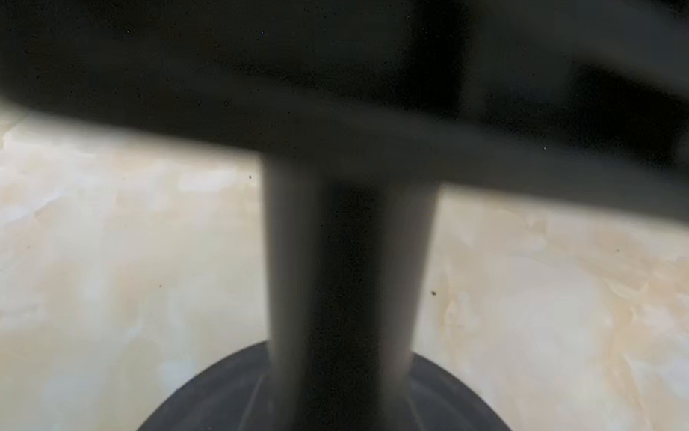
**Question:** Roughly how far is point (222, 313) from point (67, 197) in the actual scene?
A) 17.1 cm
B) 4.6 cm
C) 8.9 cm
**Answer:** C

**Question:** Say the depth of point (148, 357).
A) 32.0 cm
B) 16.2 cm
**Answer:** B

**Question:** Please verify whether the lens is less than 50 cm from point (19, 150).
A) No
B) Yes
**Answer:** B

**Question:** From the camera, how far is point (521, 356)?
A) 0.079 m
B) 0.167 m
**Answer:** B

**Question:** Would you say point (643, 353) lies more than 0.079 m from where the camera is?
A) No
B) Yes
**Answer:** B

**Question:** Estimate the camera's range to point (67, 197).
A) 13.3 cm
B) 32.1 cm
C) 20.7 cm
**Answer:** C

